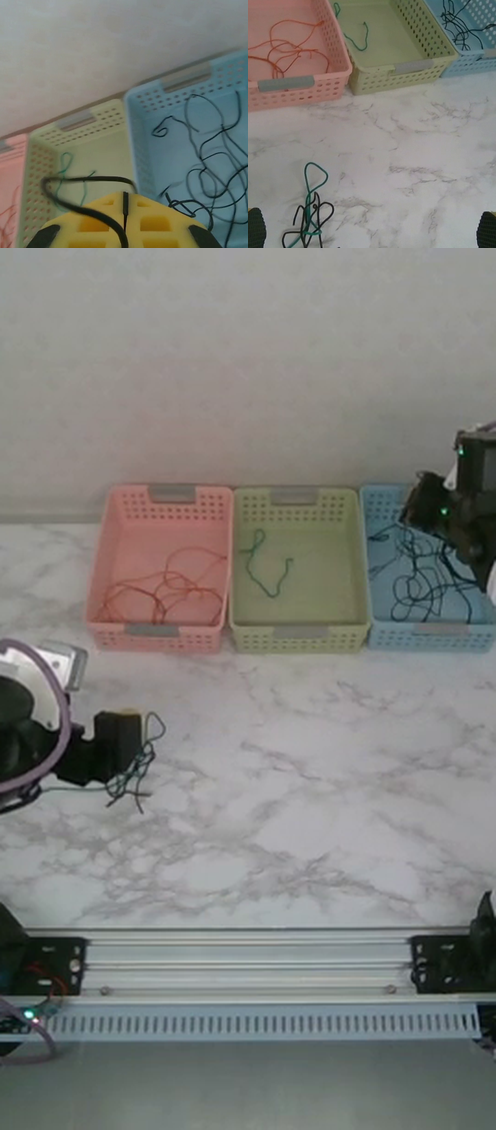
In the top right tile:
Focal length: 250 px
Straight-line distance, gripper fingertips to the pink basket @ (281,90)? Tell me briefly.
0.341 m.

